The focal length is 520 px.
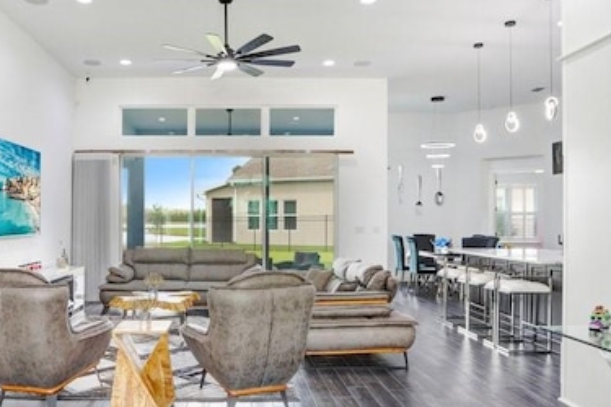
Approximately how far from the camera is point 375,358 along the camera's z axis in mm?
5075

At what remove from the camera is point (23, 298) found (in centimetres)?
300

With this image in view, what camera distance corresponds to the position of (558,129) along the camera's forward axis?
10.8 metres

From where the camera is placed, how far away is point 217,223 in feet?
27.6

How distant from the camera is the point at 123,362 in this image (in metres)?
3.31

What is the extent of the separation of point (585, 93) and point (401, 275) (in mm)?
7458

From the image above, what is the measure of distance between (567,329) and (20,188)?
18.2ft

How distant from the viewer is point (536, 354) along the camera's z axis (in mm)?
5455

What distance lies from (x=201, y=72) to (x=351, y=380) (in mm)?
5385

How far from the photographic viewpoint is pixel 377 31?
6.62m

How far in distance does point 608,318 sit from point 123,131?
7259 mm

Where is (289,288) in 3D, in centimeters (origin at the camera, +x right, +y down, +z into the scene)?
(-12, 56, 337)

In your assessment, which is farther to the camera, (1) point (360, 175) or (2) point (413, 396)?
(1) point (360, 175)

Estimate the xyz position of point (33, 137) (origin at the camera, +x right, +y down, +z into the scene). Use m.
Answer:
(-3.53, -0.86, 6.31)

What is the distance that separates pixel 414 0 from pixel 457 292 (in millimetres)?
5105

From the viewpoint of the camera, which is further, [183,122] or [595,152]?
[183,122]

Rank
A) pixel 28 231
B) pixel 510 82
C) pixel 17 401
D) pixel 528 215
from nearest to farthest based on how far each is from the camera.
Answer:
pixel 17 401 < pixel 28 231 < pixel 510 82 < pixel 528 215

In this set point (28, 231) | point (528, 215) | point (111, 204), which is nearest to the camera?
point (28, 231)

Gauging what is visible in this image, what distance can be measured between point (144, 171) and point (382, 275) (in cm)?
480

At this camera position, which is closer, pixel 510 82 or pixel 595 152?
pixel 595 152

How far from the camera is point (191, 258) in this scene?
7.53m

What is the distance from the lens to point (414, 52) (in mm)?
7545

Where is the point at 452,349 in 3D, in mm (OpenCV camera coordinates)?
(1488, 1520, 5585)
